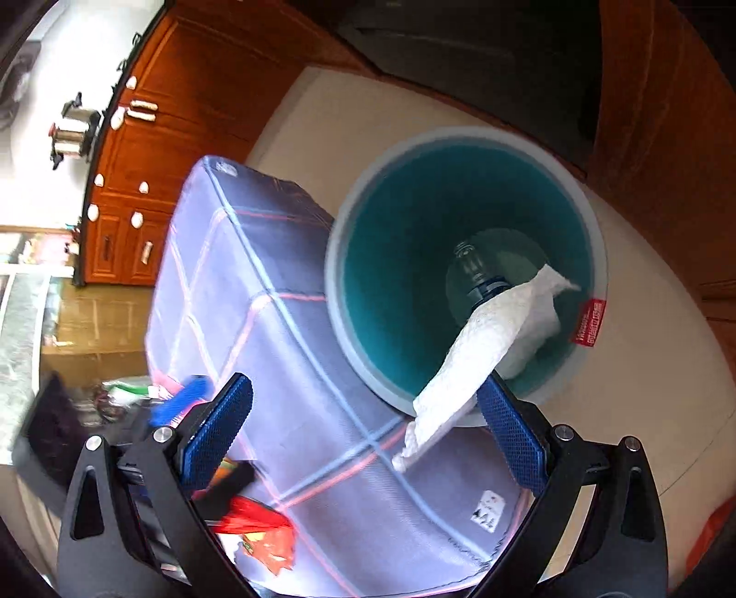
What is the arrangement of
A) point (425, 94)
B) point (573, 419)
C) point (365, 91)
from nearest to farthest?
point (573, 419) < point (425, 94) < point (365, 91)

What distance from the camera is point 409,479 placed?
0.17 metres

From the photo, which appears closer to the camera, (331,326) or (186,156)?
(331,326)

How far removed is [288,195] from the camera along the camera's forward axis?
476 mm

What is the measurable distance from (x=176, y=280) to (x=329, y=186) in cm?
55.5

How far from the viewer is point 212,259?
301 mm

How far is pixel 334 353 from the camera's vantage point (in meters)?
0.23

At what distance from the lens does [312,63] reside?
812 mm

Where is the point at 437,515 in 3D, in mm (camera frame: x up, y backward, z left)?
(-155, -156, -52)

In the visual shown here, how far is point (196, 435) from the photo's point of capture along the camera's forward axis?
0.217ft

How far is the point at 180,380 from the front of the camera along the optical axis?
383 mm

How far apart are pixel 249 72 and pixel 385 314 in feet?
3.57

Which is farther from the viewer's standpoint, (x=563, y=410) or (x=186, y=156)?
(x=186, y=156)

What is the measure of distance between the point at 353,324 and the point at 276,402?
9.6cm

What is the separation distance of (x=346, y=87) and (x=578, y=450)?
3.463 feet

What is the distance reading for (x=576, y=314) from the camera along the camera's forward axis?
154 mm

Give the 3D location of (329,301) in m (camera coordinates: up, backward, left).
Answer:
(-0.002, -0.252, 0.032)
